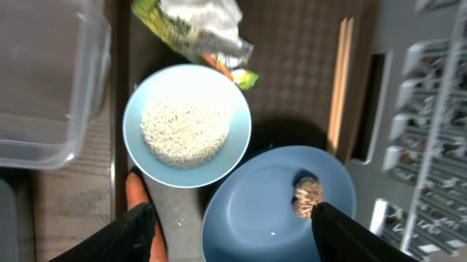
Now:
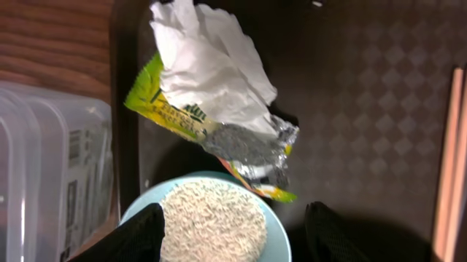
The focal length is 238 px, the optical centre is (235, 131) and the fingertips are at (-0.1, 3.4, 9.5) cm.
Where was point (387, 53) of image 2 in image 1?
[306, 5]
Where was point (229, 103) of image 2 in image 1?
[211, 18]
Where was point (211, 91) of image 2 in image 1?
[198, 7]
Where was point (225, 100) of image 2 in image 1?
[208, 17]
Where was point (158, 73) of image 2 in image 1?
out of view
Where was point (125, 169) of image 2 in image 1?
[119, 72]
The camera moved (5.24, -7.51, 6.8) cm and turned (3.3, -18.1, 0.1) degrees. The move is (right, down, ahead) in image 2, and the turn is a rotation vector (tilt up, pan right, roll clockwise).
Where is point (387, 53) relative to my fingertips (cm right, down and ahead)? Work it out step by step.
Same point in image 1: (306, 5)
Lens distortion: small
With the camera's turn undone = (306, 5) rotated by (-3.3, 18.1, -0.1) degrees = (396, 3)
Disparity in y = 3 − 53 = -50 px
Pixels from centre = 3 − 131 = -128 px
Depth = (focal length × move down − pixels from centre × move ahead) ÷ disparity = (238 × (-7.51) − (-128) × 6.8) ÷ (-50) = (-1787.38 − (-870.4)) ÷ (-50) = -916.98 ÷ (-50) = 18.3 cm
Right of the camera ≈ 11.8 cm
Down from the camera ≈ -6.1 cm
Offset = (right, down, depth) − fingertips = (11.8, -6.1, 18.3) − (-0.1, 3.4, 9.5) = (11.9, -9.5, 8.8) cm
Between the fingers? no
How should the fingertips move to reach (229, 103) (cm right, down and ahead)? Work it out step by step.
Same point in image 1: (211, 18)
Lens distortion: small
With the camera's turn undone = (211, 18) rotated by (-3.3, 18.1, -0.1) degrees = (287, 33)
Disparity in y = 33 − 103 = -70 px
Pixels from centre = 33 − 131 = -98 px
Depth = (focal length × move down − pixels from centre × move ahead) ÷ disparity = (238 × (-7.51) − (-98) × 6.8) ÷ (-70) = (-1787.38 − (-666.4)) ÷ (-70) = -1120.98 ÷ (-70) = 16.0 cm
Right of the camera = (x − centre x) × depth ÷ focal length = (229 − 235) × 16.0 ÷ 238 = -0.4 cm
Down from the camera = (y − centre y) × depth ÷ focal length = (103 − 131) × 16.0 ÷ 238 = -1.9 cm
Offset = (right, down, depth) − fingertips = (-0.4, -1.9, 16.0) − (-0.1, 3.4, 9.5) = (-0.3, -5.3, 6.5) cm
Between the fingers? no
